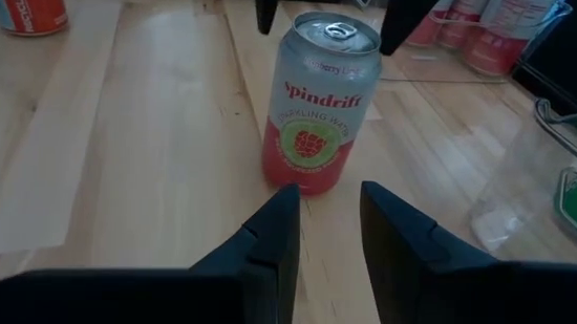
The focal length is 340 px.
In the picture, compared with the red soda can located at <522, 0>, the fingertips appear lower.
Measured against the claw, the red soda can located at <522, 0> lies right.
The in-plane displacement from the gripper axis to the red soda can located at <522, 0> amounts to 26.5 cm to the right and 6.8 cm up.
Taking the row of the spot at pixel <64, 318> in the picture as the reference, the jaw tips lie above it.
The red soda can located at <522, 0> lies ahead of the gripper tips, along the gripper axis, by 33.9 cm.
